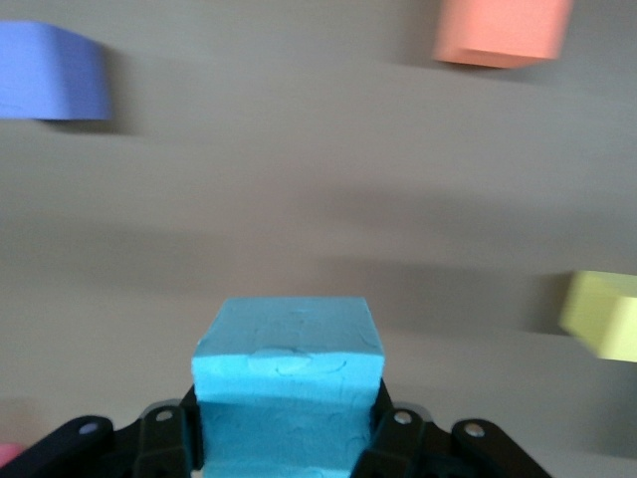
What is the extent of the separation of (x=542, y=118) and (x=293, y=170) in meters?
0.218

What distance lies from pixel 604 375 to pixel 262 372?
436mm

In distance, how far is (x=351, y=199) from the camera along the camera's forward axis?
13.61 inches

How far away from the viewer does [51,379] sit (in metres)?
0.403

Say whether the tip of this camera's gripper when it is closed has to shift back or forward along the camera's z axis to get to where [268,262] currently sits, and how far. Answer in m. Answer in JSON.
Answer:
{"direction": "forward", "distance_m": 0.200}

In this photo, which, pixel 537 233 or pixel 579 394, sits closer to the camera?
pixel 537 233

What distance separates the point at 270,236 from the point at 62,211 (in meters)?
0.192

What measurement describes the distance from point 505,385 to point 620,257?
0.170 metres

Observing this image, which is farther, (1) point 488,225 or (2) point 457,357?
(2) point 457,357

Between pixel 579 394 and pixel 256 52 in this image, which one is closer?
pixel 256 52

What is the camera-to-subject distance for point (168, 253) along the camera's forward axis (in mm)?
361

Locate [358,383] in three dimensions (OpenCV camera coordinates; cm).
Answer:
(1.2, 4.6, 12.3)

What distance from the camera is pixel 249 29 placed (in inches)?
11.98

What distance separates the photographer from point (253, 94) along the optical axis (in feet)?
1.046

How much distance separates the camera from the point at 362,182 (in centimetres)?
34.1

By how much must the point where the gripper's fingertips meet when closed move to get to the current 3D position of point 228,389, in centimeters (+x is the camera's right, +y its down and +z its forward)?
(-1.8, -1.3, -4.2)

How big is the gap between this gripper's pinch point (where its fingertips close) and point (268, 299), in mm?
37

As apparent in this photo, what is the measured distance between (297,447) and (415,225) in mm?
260

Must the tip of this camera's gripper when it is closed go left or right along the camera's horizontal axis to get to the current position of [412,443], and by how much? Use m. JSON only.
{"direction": "right", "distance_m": 0.035}

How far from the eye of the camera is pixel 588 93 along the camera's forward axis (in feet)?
1.044

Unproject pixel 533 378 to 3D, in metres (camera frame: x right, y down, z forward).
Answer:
(0.225, 0.146, 0.403)

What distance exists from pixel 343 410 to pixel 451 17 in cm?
29.6

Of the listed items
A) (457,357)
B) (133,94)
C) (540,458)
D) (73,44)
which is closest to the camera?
(73,44)

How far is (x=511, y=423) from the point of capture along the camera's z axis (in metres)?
0.420

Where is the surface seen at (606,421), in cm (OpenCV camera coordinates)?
(31.3, 19.9, 41.9)

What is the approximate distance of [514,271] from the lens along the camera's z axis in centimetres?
36.6

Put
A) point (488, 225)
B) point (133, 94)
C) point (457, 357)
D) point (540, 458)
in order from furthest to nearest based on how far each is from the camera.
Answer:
point (540, 458), point (457, 357), point (488, 225), point (133, 94)
